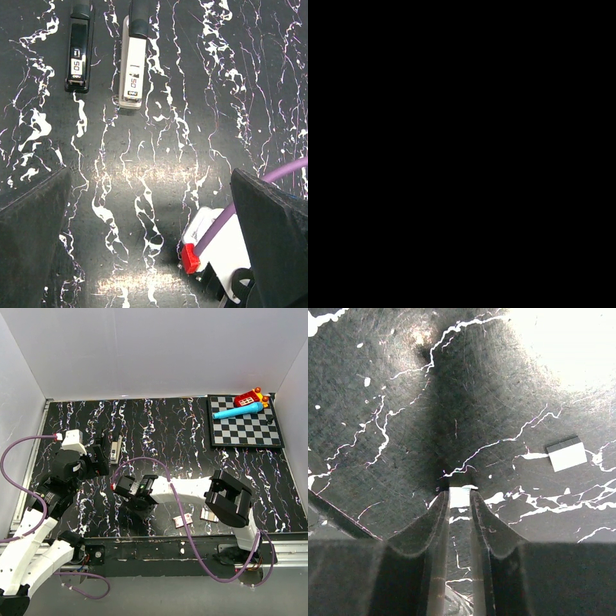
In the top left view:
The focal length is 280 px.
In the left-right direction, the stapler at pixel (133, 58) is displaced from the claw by 2.6 centimetres left.
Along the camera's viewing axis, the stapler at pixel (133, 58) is 36.3 centimetres out.
